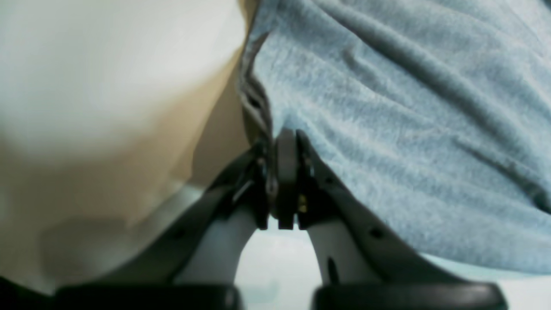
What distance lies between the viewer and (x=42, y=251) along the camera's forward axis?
5.88 inches

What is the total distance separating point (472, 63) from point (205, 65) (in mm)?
219

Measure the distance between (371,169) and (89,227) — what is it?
20.0 centimetres

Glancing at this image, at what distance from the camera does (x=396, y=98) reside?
0.182 m

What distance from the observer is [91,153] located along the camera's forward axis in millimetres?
159

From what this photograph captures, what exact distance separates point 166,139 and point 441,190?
21.1cm

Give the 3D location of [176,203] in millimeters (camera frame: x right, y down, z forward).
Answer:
(-73, 32, 165)

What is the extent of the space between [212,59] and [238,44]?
0.075ft

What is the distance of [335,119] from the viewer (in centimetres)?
16.7

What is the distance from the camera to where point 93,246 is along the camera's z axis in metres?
0.156

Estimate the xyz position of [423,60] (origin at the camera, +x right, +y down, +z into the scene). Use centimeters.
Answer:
(11.2, -7.5, 18.1)

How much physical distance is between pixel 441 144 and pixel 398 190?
5.3cm

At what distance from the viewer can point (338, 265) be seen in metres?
0.072

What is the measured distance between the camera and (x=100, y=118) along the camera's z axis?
160 millimetres

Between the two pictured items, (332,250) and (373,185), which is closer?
(332,250)

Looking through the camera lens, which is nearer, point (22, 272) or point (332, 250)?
point (332, 250)

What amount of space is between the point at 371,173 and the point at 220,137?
0.371 feet

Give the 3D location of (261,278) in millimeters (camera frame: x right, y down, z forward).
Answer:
(-13, 87, 168)

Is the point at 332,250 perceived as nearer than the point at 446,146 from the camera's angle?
Yes

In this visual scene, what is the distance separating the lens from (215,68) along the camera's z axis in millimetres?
176

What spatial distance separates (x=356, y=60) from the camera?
0.573ft
